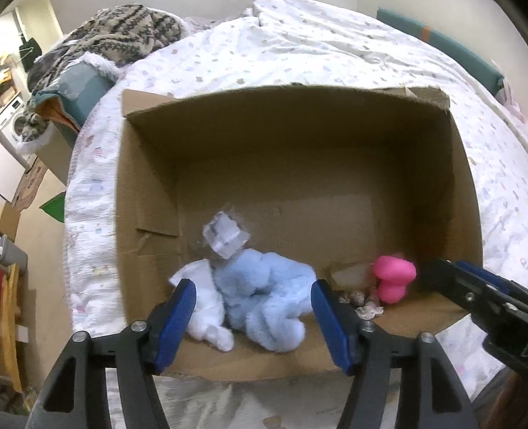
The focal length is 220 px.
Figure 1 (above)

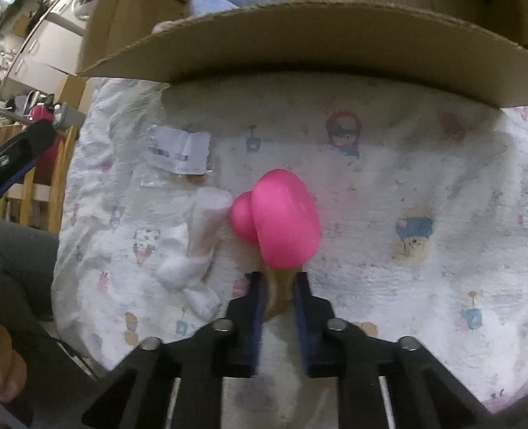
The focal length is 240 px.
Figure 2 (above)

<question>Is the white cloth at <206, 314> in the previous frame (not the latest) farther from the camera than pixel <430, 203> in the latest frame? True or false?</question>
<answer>true</answer>
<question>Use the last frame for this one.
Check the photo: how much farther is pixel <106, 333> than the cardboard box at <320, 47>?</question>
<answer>2.9 inches</answer>
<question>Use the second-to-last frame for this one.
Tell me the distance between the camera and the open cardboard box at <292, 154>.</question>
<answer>9.0 inches</answer>
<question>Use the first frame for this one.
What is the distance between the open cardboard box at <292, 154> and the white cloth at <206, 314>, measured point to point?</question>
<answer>7.0 inches</answer>
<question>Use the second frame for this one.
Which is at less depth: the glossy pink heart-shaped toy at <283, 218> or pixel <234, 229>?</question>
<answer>the glossy pink heart-shaped toy at <283, 218></answer>
